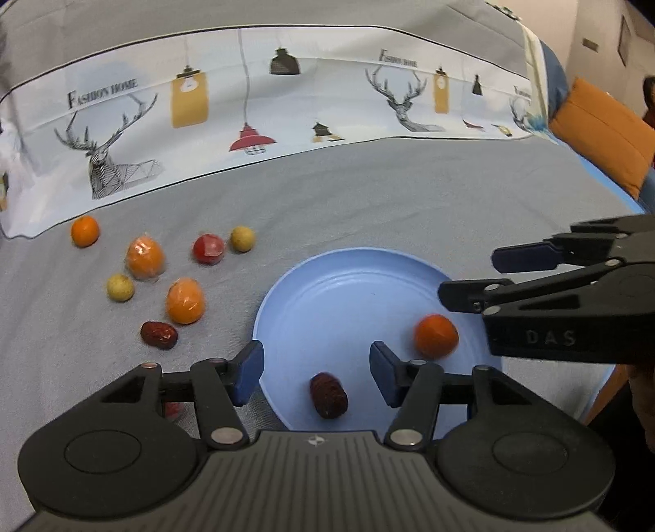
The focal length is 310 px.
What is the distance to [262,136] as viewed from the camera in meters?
0.48

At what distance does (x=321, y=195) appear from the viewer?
1.256 feet

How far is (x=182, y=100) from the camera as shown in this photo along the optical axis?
0.40m

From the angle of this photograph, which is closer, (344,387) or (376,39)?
(344,387)

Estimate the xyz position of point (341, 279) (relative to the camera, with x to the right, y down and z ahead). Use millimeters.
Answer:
(19, 4, 279)

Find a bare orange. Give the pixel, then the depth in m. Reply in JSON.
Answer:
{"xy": [85, 232], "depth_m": 0.277}

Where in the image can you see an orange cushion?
(605, 135)

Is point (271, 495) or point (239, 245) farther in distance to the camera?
point (239, 245)

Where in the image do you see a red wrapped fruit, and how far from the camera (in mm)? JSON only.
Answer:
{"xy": [208, 249], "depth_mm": 286}

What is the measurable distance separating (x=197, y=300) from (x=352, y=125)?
47.7 centimetres

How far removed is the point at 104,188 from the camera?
0.37 m

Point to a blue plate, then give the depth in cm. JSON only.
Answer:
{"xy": [327, 286], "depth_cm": 27.4}

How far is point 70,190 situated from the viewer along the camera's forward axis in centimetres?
34.5

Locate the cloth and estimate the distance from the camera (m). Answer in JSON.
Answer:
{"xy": [368, 213], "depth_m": 0.366}

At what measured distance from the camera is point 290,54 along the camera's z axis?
441 millimetres

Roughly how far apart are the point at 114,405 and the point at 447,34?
2.972 ft

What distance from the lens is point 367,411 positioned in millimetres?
198

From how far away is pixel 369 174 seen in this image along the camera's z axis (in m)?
0.43

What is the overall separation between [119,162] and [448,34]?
806mm

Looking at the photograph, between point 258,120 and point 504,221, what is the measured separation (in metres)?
0.43

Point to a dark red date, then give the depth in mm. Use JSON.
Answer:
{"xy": [328, 395], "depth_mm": 189}

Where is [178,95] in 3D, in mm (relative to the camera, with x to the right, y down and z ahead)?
(-230, -290, 394)
